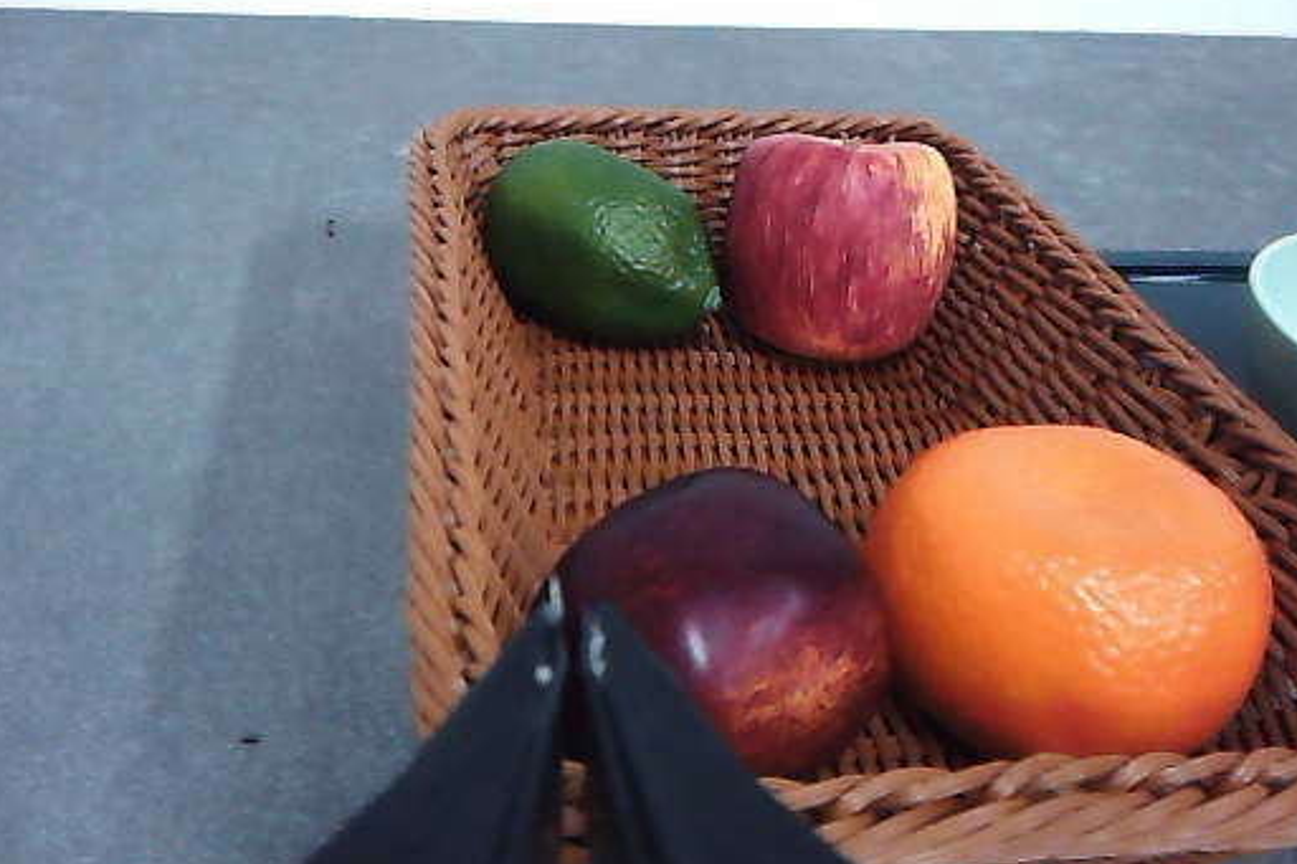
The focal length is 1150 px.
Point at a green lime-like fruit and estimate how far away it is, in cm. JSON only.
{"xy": [594, 241], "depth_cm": 34.8}
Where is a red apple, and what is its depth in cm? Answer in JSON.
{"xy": [842, 229], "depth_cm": 33.4}
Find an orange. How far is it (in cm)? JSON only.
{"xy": [1077, 589], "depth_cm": 21.2}
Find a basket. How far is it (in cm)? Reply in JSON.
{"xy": [538, 429], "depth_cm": 33.2}
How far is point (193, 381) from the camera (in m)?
0.365
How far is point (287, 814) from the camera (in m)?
0.238
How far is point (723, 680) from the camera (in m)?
0.195
